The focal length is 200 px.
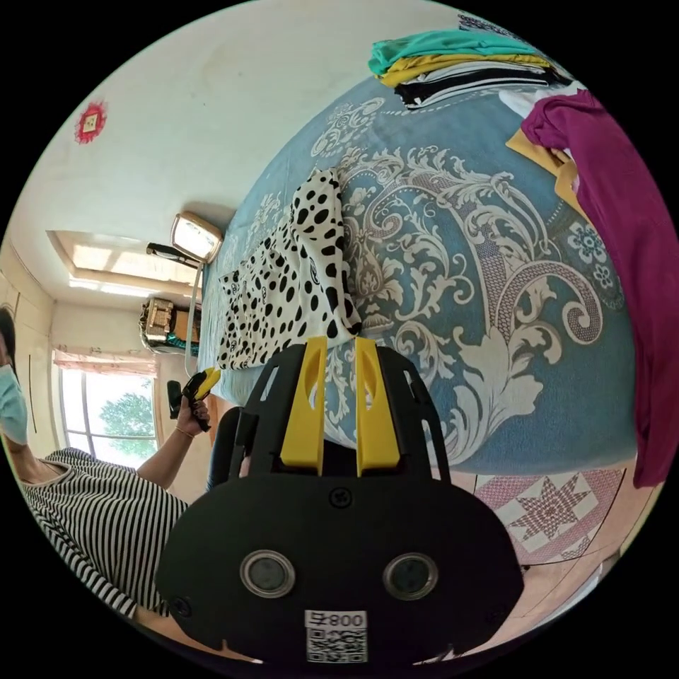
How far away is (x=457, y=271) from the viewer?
200mm

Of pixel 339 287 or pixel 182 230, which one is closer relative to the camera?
pixel 339 287

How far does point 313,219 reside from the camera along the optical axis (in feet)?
1.263

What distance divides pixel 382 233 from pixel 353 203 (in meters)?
0.128

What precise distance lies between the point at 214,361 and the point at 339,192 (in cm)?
112.3

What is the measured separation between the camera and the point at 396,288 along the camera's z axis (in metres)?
0.258

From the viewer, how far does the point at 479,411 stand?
0.167m

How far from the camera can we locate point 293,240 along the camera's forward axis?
0.426 metres

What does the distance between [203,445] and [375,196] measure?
5.180 m

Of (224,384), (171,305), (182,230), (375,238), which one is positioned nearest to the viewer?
(375,238)

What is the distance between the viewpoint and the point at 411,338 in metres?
0.237

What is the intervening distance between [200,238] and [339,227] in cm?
175.8

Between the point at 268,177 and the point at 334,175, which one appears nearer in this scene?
the point at 334,175

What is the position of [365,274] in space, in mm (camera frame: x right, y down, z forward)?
(37, -114, 302)

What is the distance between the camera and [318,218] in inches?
14.74

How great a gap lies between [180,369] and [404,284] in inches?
196.54

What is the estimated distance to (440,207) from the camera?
214mm

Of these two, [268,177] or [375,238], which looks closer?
[375,238]

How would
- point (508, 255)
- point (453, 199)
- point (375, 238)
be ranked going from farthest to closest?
point (375, 238)
point (453, 199)
point (508, 255)

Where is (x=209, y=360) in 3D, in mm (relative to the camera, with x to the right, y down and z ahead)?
(-924, 95, 1197)

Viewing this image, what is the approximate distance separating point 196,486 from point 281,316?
17.162 feet

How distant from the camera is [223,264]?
3.981 ft

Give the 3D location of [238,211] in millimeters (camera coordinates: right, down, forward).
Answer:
(-774, -1014, 1164)
